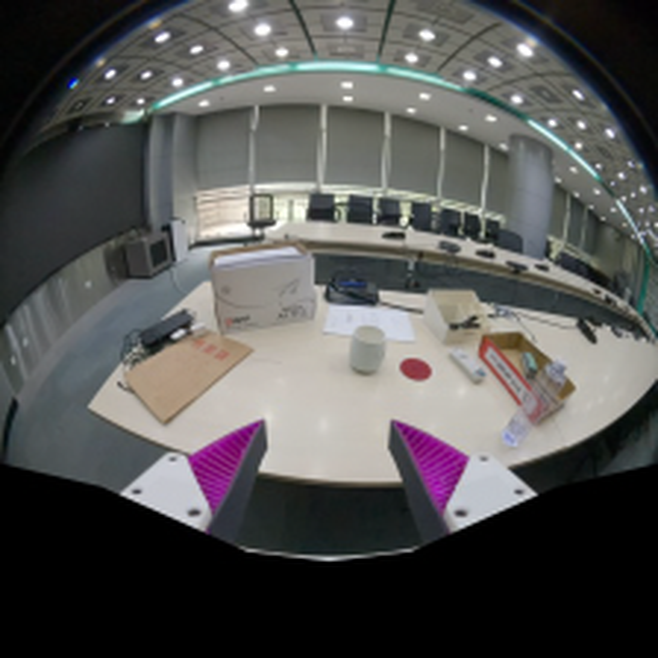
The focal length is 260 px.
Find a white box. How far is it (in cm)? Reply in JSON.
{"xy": [262, 286], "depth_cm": 73.7}
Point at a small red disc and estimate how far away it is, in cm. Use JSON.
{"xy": [418, 371], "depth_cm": 66.7}
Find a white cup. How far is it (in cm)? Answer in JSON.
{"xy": [368, 348], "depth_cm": 60.6}
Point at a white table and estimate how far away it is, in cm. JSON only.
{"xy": [295, 412], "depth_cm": 53.4}
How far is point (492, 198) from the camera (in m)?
4.978
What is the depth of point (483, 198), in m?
4.988
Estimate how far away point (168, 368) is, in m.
0.600
